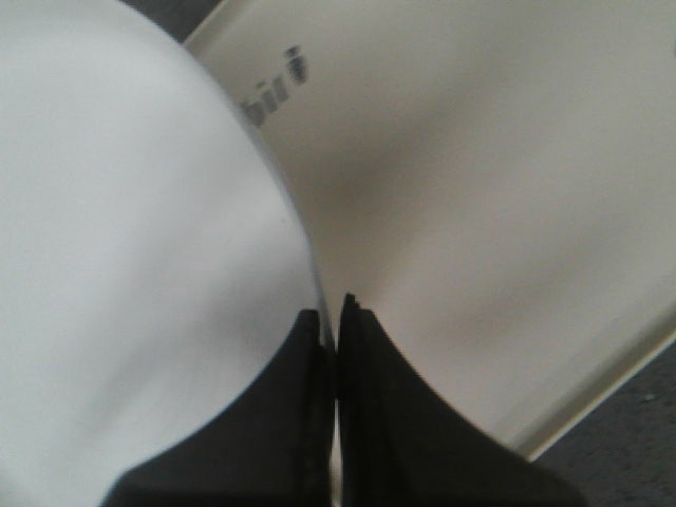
What's the as-the-crow-flies distance from point x=278, y=435 to point x=187, y=303 (inches)? A rough figure will do.
Answer:
Approximately 4 inches.
For this image, determine the depth of point x=251, y=147. [inches] A rough figure will do.
Answer:
Approximately 6 inches.
Camera distance of point x=525, y=161 (inches)? A rough figure will do.
Answer:
Approximately 9 inches.
Length of the straight line joining point x=551, y=25 and point x=409, y=453 (inches)? A rough figure will do.
Answer:
Approximately 9 inches.
Please tell me the depth of point x=278, y=435 as seen from the camera. [inches] A rough figure will do.
Answer:
Approximately 3 inches.
